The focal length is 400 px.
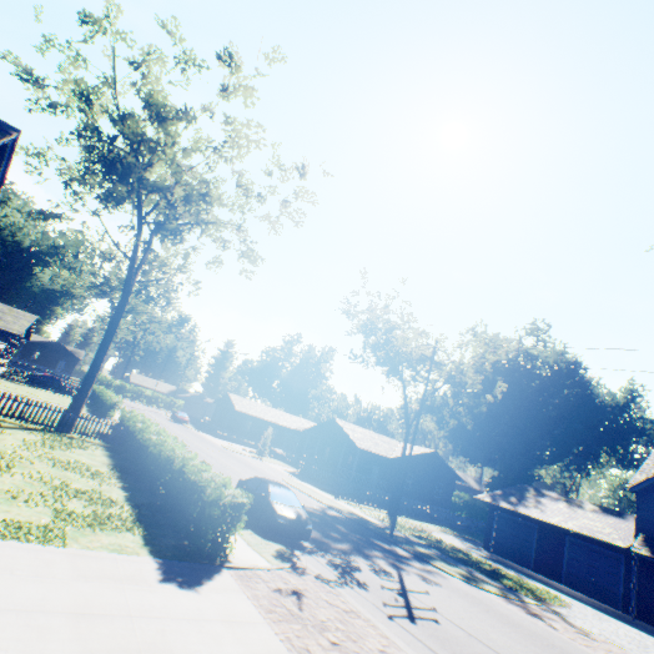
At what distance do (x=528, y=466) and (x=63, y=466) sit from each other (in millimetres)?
56183

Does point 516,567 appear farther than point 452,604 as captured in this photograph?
Yes

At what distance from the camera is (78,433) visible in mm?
23726

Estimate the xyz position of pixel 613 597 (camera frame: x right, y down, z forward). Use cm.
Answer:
(1736, 1628, 2443)

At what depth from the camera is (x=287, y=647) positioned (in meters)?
8.24

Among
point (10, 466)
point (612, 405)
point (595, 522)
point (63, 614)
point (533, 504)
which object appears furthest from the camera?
point (612, 405)

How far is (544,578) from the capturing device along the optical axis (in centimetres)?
2706

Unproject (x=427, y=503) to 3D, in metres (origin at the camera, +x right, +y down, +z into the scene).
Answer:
(11.28, 19.55, 45.16)

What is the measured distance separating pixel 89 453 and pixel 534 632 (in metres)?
20.3

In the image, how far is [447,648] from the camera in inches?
416

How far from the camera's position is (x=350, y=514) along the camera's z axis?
87.5ft

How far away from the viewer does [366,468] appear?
151ft

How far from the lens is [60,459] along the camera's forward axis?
56.2ft

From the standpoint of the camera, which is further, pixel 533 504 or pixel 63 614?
pixel 533 504

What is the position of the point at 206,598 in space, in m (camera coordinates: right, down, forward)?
(-2.60, 5.91, 9.16)

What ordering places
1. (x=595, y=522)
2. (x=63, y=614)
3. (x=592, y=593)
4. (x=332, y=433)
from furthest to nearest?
(x=332, y=433), (x=595, y=522), (x=592, y=593), (x=63, y=614)

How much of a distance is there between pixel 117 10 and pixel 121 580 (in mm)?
24356

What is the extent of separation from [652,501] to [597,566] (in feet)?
17.7

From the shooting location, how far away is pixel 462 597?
52.1ft

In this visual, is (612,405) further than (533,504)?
Yes

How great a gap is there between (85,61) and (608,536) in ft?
135

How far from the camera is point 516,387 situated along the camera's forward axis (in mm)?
57282

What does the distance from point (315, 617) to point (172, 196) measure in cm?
2107
